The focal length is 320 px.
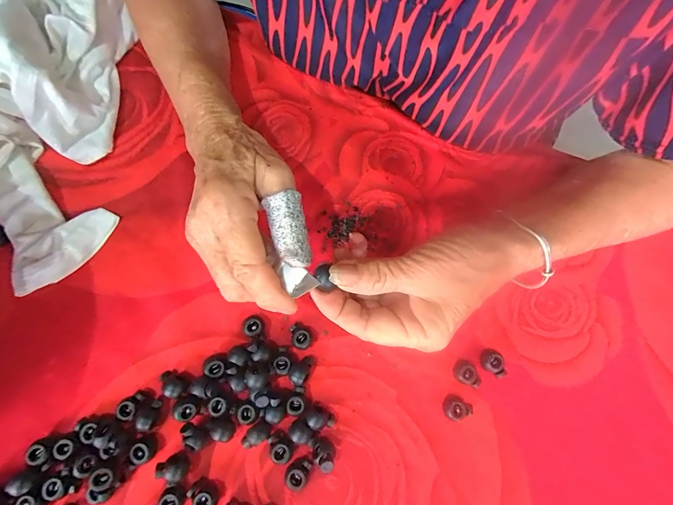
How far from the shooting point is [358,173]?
268mm

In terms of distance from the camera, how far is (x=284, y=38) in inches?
10.19

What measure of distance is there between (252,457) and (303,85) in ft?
0.966

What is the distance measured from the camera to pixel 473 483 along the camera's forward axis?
21.8cm

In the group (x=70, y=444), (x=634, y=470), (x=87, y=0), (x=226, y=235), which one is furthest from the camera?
(x=87, y=0)

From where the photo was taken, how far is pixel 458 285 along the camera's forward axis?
0.600 ft

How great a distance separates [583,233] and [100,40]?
1.281 feet

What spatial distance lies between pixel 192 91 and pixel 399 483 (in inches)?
11.73

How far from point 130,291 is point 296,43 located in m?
0.233

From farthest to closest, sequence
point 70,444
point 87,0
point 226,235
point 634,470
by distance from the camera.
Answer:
point 87,0 → point 634,470 → point 70,444 → point 226,235

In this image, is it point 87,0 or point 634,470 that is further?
point 87,0

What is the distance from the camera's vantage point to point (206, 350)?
0.229 m

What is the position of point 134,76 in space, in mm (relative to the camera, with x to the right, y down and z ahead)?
(-178, -155, 284)

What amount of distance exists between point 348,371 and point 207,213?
0.147 meters

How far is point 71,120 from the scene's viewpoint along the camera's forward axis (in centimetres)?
24.4

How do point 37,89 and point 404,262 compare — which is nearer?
point 404,262

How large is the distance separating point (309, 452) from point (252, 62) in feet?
1.057

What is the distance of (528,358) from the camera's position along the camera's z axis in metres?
0.242

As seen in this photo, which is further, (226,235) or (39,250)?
(39,250)

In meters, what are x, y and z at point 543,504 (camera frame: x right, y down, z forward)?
(0.138, 0.168, 0.214)

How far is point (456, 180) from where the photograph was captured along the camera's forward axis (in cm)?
27.6

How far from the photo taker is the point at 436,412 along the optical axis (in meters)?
0.229

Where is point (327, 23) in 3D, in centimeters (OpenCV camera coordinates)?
(-0.7, -16.7, 23.4)
